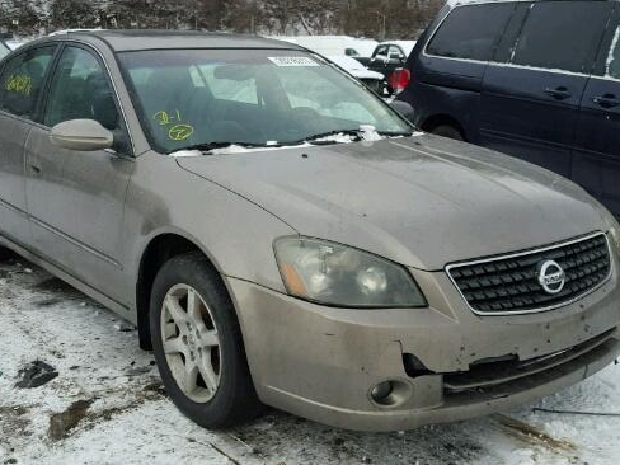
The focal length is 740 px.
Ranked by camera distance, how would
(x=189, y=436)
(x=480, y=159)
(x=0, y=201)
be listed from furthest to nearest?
1. (x=0, y=201)
2. (x=480, y=159)
3. (x=189, y=436)

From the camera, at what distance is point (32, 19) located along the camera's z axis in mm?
43320

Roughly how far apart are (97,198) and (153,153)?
0.42m

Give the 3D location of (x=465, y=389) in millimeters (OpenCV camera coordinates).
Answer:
(519, 524, 2492)

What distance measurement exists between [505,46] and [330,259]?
413cm

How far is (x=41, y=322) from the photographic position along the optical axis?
3975 millimetres

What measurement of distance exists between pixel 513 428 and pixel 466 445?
0.25 m

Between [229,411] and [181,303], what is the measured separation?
0.51 m

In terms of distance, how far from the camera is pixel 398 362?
2.39m

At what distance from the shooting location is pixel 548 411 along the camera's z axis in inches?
121

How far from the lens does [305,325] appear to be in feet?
7.94

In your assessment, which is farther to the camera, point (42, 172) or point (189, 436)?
point (42, 172)

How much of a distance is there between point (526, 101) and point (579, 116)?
0.49 metres

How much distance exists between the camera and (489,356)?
8.04 ft

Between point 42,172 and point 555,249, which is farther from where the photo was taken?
point 42,172

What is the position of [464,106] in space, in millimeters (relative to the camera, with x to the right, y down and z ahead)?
(1284, -1054, 6145)

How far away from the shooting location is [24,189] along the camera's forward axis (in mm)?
4064

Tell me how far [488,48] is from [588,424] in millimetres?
3887

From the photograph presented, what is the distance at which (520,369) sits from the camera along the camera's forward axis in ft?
8.49

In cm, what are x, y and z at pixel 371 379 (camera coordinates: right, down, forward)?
(20, 47, 240)

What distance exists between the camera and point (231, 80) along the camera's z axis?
12.2ft

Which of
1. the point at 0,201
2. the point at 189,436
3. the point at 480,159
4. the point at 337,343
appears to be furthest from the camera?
the point at 0,201

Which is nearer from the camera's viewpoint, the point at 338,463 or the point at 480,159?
the point at 338,463
